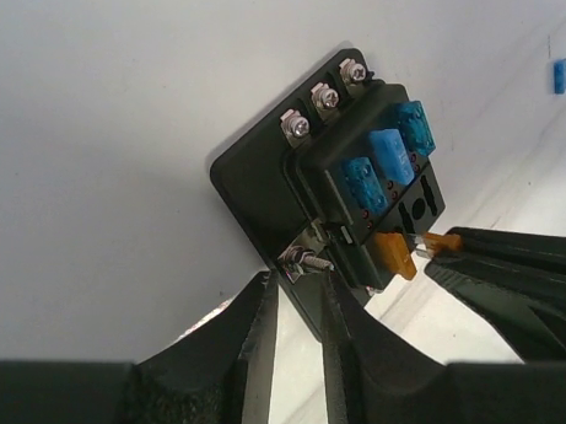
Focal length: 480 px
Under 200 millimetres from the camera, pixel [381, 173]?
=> Yep
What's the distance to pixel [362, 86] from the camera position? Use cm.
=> 15.1 centimetres
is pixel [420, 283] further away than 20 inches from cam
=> Nope
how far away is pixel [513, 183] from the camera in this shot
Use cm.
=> 25.7 centimetres
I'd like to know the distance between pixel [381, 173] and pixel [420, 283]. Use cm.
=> 8.6 centimetres
